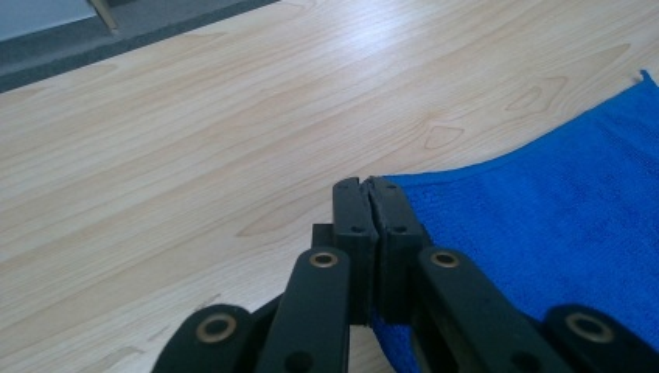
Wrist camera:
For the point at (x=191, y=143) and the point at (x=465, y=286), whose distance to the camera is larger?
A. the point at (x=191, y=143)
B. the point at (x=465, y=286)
A
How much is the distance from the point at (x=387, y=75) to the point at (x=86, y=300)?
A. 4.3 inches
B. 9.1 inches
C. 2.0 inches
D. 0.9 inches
B
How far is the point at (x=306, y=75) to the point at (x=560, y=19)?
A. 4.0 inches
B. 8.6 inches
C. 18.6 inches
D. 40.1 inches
B
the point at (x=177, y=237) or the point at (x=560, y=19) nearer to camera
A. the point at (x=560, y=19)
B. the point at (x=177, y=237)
B
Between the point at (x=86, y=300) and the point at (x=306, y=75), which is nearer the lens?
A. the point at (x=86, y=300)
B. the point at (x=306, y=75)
A
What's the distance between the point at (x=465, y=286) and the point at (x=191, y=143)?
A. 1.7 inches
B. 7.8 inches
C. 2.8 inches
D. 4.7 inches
B
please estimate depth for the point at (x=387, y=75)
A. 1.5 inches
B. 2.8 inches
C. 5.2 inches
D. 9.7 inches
D
